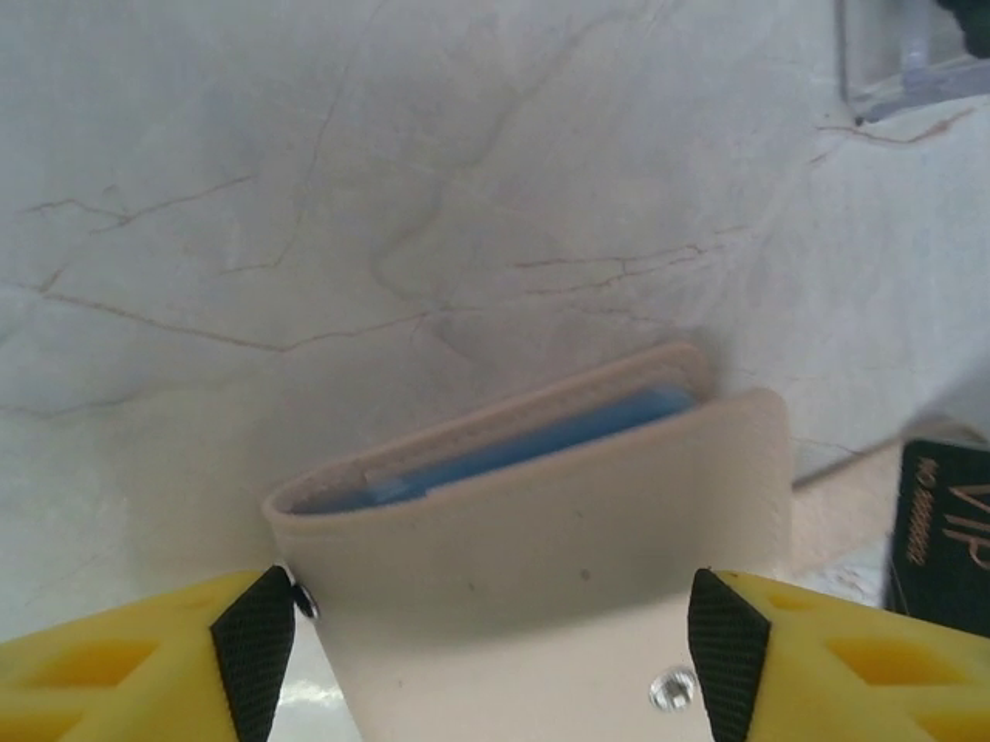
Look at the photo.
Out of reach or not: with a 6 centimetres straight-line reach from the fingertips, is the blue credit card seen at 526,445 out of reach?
no

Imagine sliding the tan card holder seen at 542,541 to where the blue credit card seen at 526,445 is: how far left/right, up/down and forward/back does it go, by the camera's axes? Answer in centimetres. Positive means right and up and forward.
[-0.2, 1.5, 0.3]

